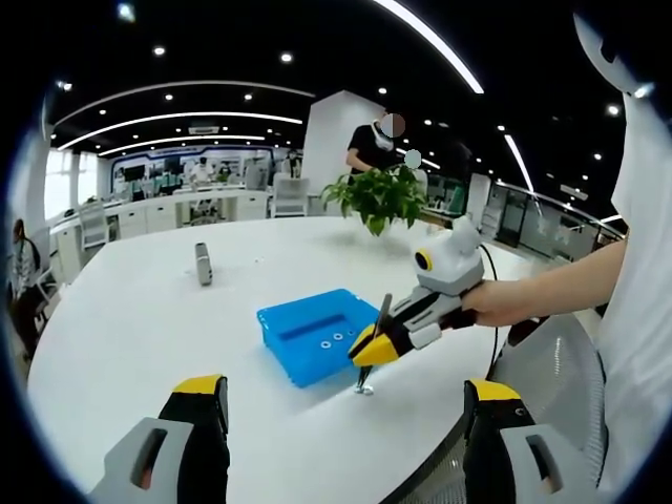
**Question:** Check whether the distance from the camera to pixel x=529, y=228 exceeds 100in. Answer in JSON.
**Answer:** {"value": true}

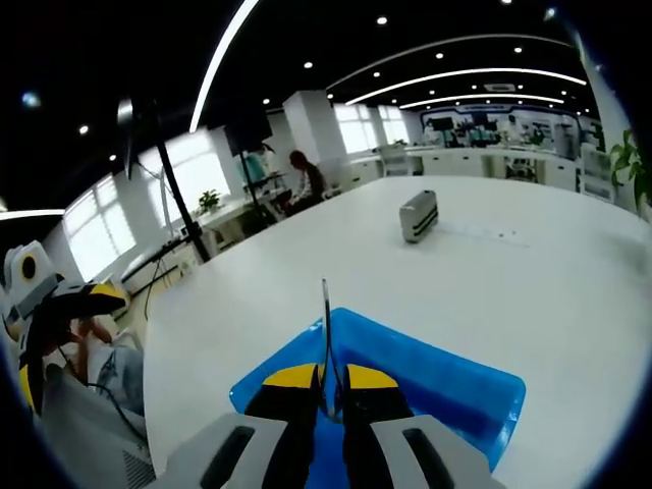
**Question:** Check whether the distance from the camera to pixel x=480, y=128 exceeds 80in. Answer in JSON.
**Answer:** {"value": true}

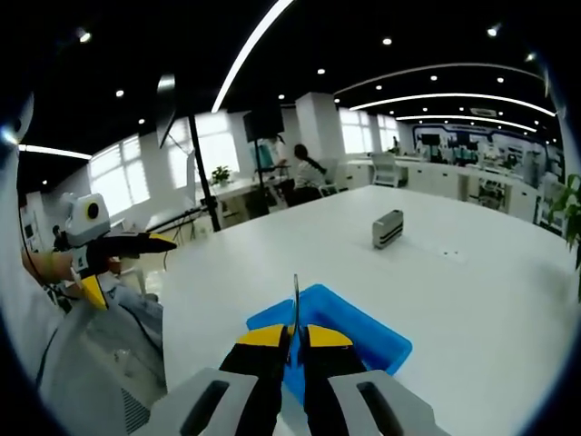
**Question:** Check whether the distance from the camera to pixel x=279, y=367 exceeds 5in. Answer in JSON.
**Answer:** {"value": false}

